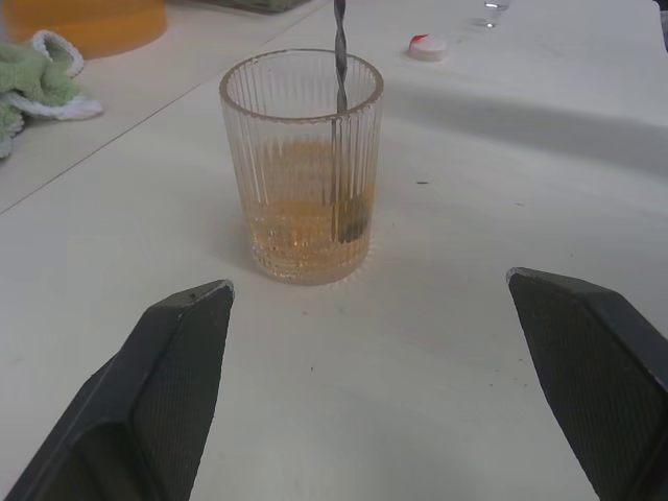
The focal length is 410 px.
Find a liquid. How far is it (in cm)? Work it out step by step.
Pixel: (309, 229)
Endpoints: (244, 212), (370, 212)
Apparent size = 370 − 244 = 126 px
True size ≈ 6.2 cm
Distance = focal length × true size ÷ apparent size = 410 × 6.2 ÷ 126 = 20.2 cm
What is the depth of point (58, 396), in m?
0.166
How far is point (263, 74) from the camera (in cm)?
18.8
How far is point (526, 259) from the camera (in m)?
0.215
